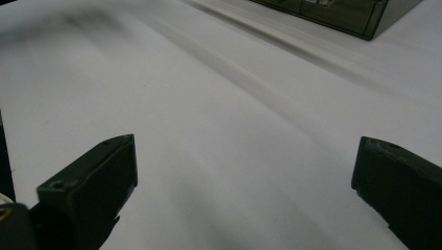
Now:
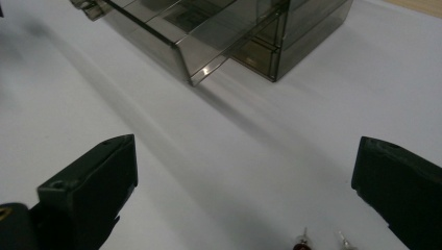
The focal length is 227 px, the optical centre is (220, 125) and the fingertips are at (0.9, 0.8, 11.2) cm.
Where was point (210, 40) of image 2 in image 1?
out of view
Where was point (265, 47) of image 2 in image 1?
[366, 0]
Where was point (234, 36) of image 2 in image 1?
out of view
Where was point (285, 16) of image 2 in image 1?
out of view
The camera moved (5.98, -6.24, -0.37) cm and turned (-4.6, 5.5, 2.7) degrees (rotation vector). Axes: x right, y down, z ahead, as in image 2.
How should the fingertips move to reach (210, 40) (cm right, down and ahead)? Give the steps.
Same point in image 1: out of view, so can't triangulate
Depth by eye ≈ 12.5 cm
Right of the camera = (x - centre x) × depth / focal length = (210 - 220) × 12.5 / 227 = -0.6 cm
Down from the camera = (y - centre y) × depth / focal length = (40 - 125) × 12.5 / 227 = -4.7 cm
Offset = (right, down, depth) - fingertips = (-0.6, -4.7, 12.5) - (0.9, 0.8, 11.2) = (-1.5, -5.5, 1.3) cm
Is that point where the fingertips would close? no
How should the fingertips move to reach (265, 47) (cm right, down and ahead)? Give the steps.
Same point in image 1: (366, 0)
Lens distortion: small
Corrected for the turn = (366, 0) rotated by (4.6, -5.5, -2.7) degrees = (337, -23)
Disparity in x = 337 - 265 = 72 px
Pixels from centre = 337 - 220 = 117 px
Depth = (focal length × move right - pixels from centre × move ahead) / disparity = (227 × 5.98 - 117 × (-0.37)) / 72 = (1357.46 - (-43.29)) / 72 = 1400.75 / 72 = 19.5 cm
Right of the camera = (x - centre x) × depth / focal length = (265 - 220) × 19.5 / 227 = 3.9 cm
Down from the camera = (y - centre y) × depth / focal length = (47 - 125) × 19.5 / 227 = -6.7 cm
Offset = (right, down, depth) - fingertips = (3.9, -6.7, 19.5) - (0.9, 0.8, 11.2) = (3.0, -7.5, 8.3) cm
Is that point where the fingertips would close? no
